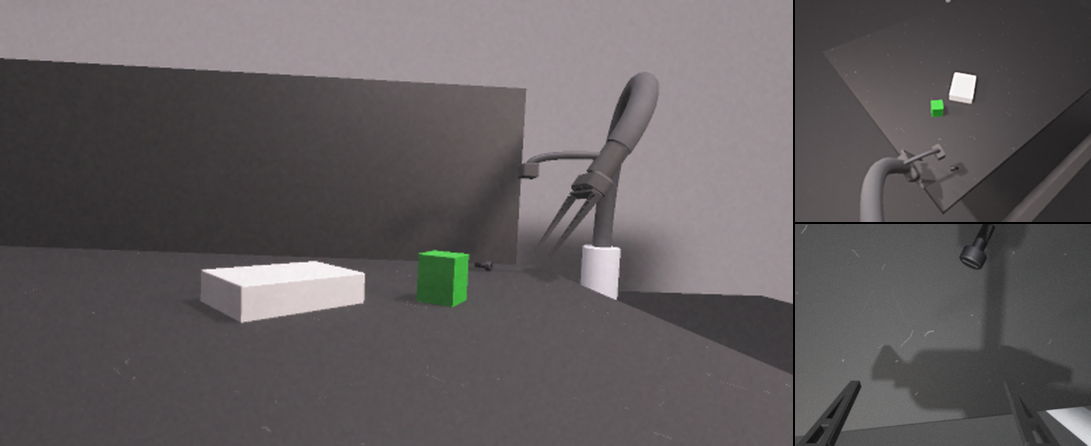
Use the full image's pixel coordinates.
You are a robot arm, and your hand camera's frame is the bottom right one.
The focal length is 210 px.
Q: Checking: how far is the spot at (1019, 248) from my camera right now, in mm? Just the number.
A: 163
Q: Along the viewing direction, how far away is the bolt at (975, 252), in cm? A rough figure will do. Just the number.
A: 15
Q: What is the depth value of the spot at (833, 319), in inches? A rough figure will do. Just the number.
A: 7
